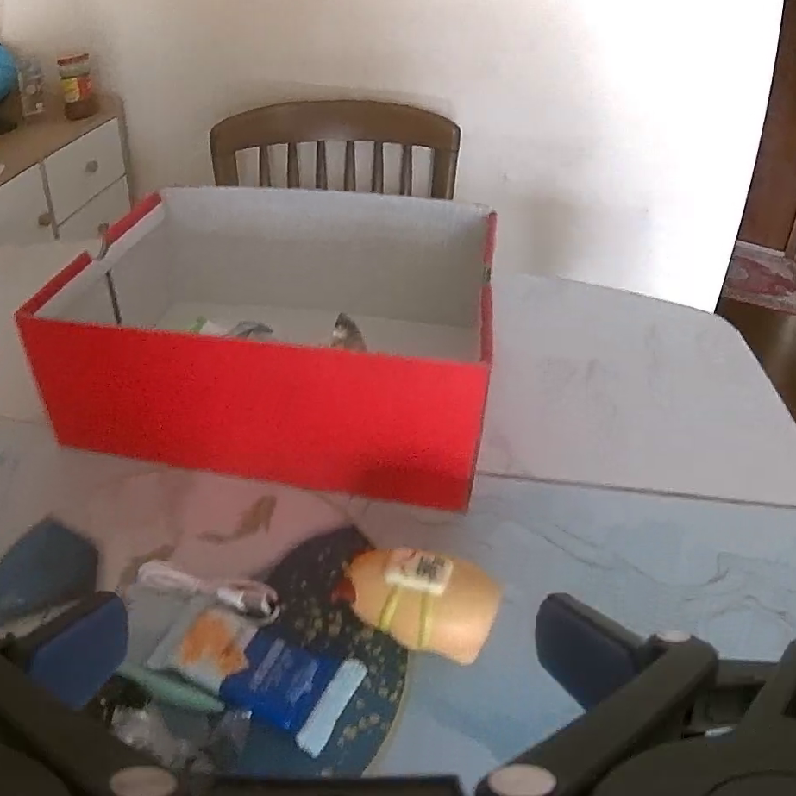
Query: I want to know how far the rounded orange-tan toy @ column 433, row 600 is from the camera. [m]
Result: Roughly 0.281 metres from the viewpoint.
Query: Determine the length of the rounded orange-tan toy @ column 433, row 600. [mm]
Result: Looks like 73 millimetres.
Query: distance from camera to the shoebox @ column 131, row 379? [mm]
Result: Close to 356 millimetres.
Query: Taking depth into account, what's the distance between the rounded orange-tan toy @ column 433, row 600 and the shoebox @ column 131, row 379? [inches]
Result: About 8.2 inches, straight-line.
